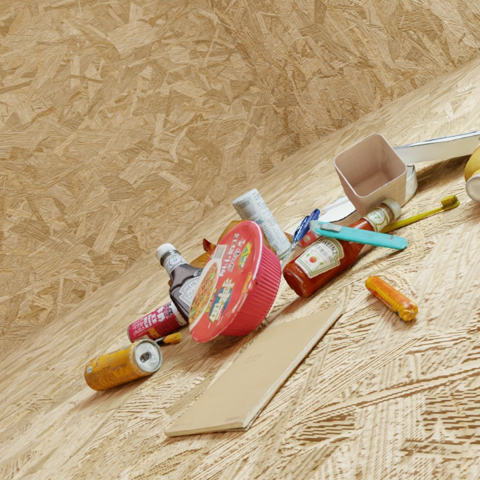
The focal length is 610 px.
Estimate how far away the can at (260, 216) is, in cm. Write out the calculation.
Opposite edges: (243, 194), (284, 259)
Physical span ≈ 15.5 cm
Span in pixels = √((284 − 243)² + (259 − 194)²) = 77 px
Depth = focal length × physical span / span in pixels = 610 × 15.5 / 77 = 122.8 cm
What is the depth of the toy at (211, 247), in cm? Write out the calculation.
Opposite edges: (167, 281), (273, 248)
Physical span ≈ 20.6 cm
Span in pixels = √((273 − 167)² + (281 − 248)²) = 111 px
Depth = focal length × physical span / span in pixels = 610 × 20.6 / 111 = 113.2 cm
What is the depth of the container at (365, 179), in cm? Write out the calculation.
Opposite edges: (364, 138), (403, 204)
Physical span ≈ 12.3 cm
Span in pixels = √((403 − 364)² + (204 − 138)²) = 77 px
Depth = focal length × physical span / span in pixels = 610 × 12.3 / 77 = 97.4 cm
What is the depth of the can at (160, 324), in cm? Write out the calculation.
Opposite edges: (129, 340), (180, 312)
Physical span ≈ 11.0 cm
Span in pixels = √((180 − 129)² + (340 − 312)²) = 58 px
Depth = focal length × physical span / span in pixels = 610 × 11.0 / 58 = 115.7 cm
